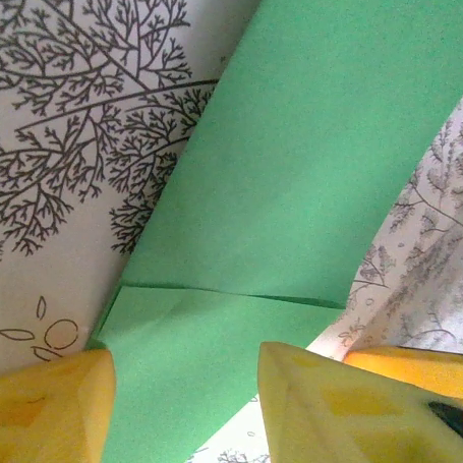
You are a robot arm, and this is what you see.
In gripper-forward terms, how far away is the green paper located at (183,346) from the tips in m? Only counting the approach direction, the green paper located at (183,346) is forward of the fingertip plane by 0.008 m.
